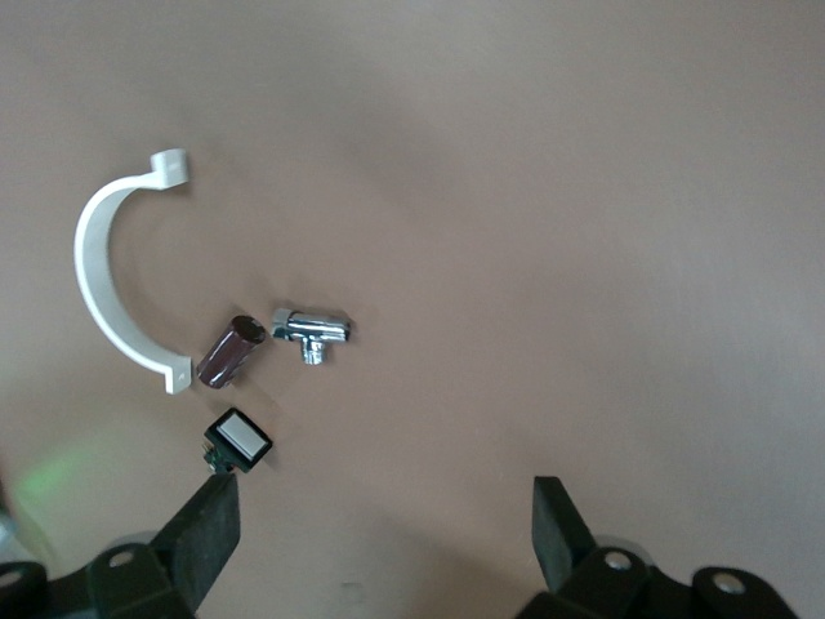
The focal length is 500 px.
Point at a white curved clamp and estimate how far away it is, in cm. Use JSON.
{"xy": [103, 285], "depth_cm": 42.5}
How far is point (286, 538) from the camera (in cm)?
47.1
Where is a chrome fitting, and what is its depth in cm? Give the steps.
Pixel: (312, 332)
Edges: (271, 332), (339, 343)
Apparent size = sqrt((339 - 271)**2 + (343 - 332)**2) = 69 px
Physical size ~ 5.4 cm
Distance = focal length * physical size / apparent size = 500 * 5.4 / 69 = 39.1 cm
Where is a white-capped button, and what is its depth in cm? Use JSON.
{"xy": [242, 441], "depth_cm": 42.1}
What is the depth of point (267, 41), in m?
0.34
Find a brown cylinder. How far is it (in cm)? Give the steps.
Pixel: (231, 351)
Edges: (203, 383), (257, 319)
Apparent size = sqrt((257 - 203)**2 + (383 - 319)**2) = 84 px
Physical size ~ 6.8 cm
Distance = focal length * physical size / apparent size = 500 * 6.8 / 84 = 40.5 cm
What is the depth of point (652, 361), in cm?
33.7
